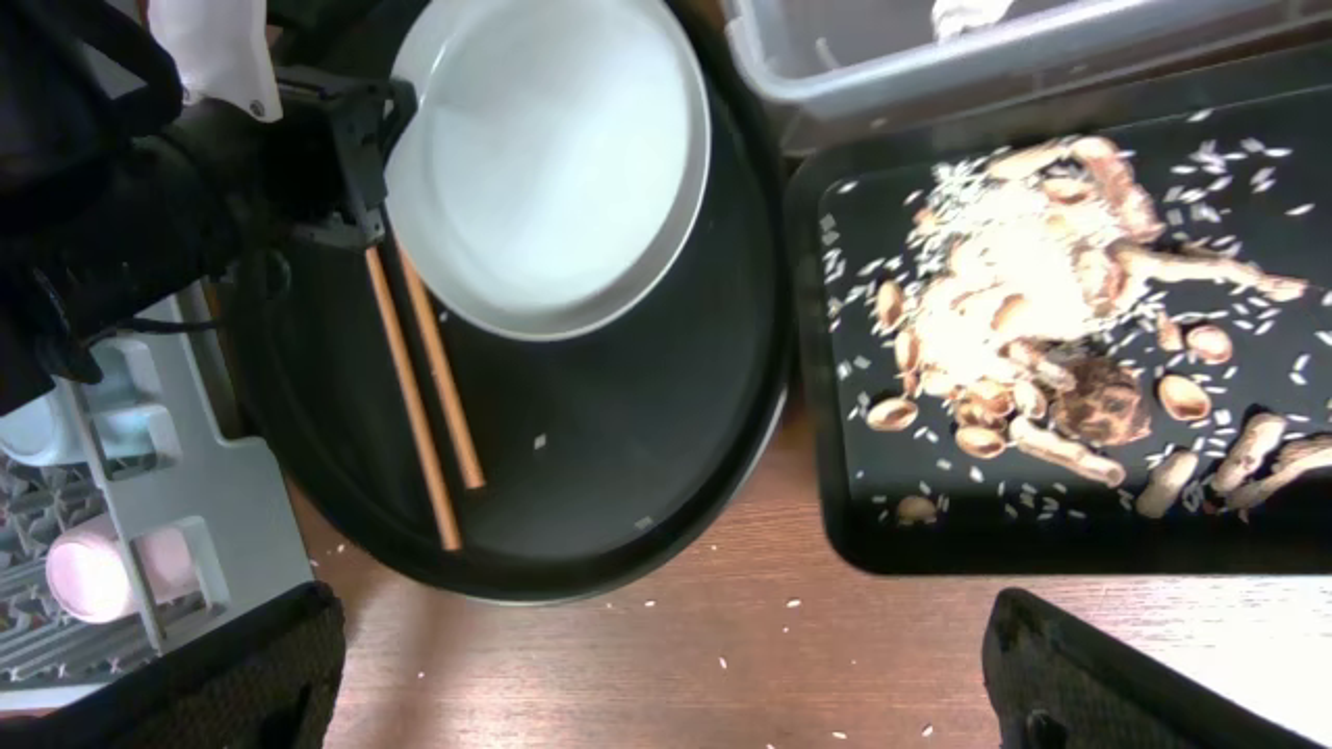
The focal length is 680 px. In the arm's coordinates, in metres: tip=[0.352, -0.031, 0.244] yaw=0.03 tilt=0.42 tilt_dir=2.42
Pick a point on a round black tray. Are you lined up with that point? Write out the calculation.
Round black tray: at (650, 398)
Where the gripper would land: (820, 380)
Error right in the picture: about -0.089 m
Error up in the picture: about -0.016 m
Picture right, in the arm's axes = (cos(yaw), sin(yaw)) = (cos(0.03), sin(0.03)) = (1.000, 0.030)
Picture up, in the arm's axes = (-sin(yaw), cos(yaw)) = (-0.030, 1.000)
Move = error right * picture right + error up * picture up = -0.089 * (1.000, 0.030) + (-0.016) * (-0.030, 1.000) = (-0.089, -0.019) m
Goal = tip + move = (0.352, -0.031) + (-0.089, -0.019) = (0.263, -0.050) m
Distance to move = sqrt((-0.089)^2 + (-0.019)^2) = 0.091 m
Lined up (within 0.02 m)? 0.091 >= 0.02, so no
